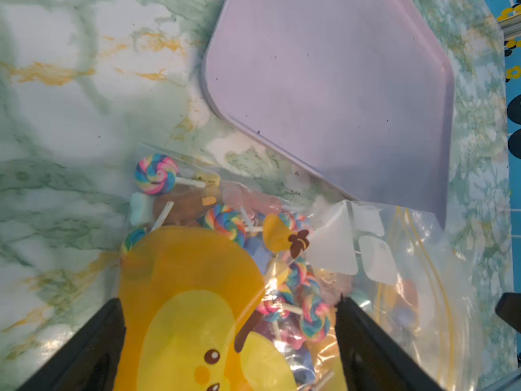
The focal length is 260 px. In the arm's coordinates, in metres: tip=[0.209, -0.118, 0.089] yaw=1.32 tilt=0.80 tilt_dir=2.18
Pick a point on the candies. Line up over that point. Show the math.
Candies: at (154, 172)
Where the gripper would land: (176, 280)
Gap right in the image ≈ -0.003 m
Gap up in the image ≈ 0.053 m
Image right, in the arm's axes = (cos(yaw), sin(yaw)) = (cos(1.32), sin(1.32)) = (0.248, 0.969)
Image up, in the arm's axes = (-sin(yaw), cos(yaw)) = (-0.969, 0.248)
Move = gap right × image right + gap up × image up = -0.003 × (0.248, 0.969) + 0.053 × (-0.969, 0.248) = (-0.052, 0.010) m
New position = tip + move = (0.209, -0.118) + (-0.052, 0.010) = (0.157, -0.108) m
Length of the move = √((-0.052)² + 0.010²) = 0.053 m
Already lined up (within 0.02 m)? 0.053 ≥ 0.02, so no
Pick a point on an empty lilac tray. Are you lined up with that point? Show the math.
Empty lilac tray: at (324, 65)
Where the gripper would land: (176, 280)
Gap right in the image ≈ 0.166 m
Gap up in the image ≈ 0.159 m
Image right, in the arm's axes = (cos(yaw), sin(yaw)) = (cos(1.32), sin(1.32)) = (0.248, 0.969)
Image up, in the arm's axes = (-sin(yaw), cos(yaw)) = (-0.969, 0.248)
Move = gap right × image right + gap up × image up = 0.166 × (0.248, 0.969) + 0.159 × (-0.969, 0.248) = (-0.113, 0.200) m
New position = tip + move = (0.209, -0.118) + (-0.113, 0.200) = (0.096, 0.082) m
Length of the move = √((-0.113)² + 0.200²) = 0.230 m
Lined up (within 0.02 m)? 0.230 ≥ 0.02, so no
